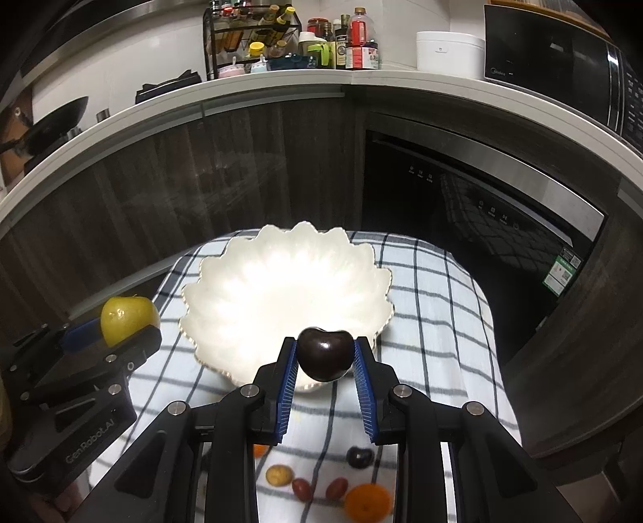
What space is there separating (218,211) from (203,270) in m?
0.27

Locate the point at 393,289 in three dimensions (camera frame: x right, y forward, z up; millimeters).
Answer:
(110, 389, -19)

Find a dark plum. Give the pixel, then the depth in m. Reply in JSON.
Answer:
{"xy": [325, 353], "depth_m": 0.111}

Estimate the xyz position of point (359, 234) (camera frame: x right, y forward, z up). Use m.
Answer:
(0.070, 0.495, 0.087)

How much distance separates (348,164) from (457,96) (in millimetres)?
407

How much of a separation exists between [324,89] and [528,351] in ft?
2.54

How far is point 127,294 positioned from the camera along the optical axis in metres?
0.52

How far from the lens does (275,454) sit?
21.7 cm

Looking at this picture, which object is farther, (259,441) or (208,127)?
(208,127)

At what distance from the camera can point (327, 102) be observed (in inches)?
20.36

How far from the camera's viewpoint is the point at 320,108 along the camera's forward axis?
1.707ft

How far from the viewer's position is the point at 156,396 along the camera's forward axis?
0.830 ft

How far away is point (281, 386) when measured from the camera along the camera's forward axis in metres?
0.08

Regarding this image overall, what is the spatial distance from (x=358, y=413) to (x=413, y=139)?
52.9 cm

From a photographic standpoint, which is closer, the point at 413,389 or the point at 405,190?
the point at 413,389

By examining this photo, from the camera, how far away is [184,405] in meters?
0.07

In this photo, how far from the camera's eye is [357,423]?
242 millimetres

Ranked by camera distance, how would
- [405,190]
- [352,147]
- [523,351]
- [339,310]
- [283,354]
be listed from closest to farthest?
1. [283,354]
2. [339,310]
3. [523,351]
4. [405,190]
5. [352,147]
